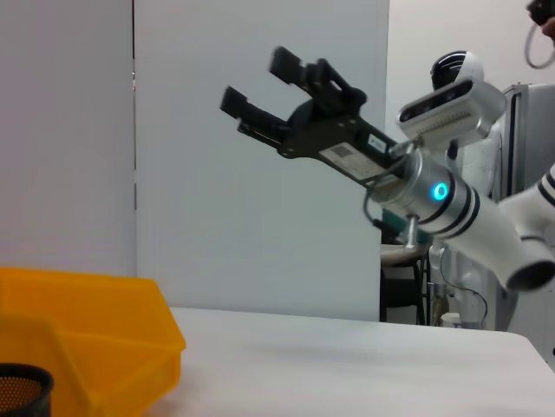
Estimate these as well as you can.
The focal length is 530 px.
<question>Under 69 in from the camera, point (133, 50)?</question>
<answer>Yes</answer>
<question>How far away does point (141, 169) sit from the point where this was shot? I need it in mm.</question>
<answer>It's 841 mm away.</answer>
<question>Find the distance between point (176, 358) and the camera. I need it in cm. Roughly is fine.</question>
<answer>It's about 48 cm away.</answer>
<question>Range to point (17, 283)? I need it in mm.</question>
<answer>538 mm or so.</answer>
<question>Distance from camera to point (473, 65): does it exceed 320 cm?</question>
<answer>No</answer>
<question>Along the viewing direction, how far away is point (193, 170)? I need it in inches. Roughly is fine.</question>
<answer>It's about 32 in away.</answer>
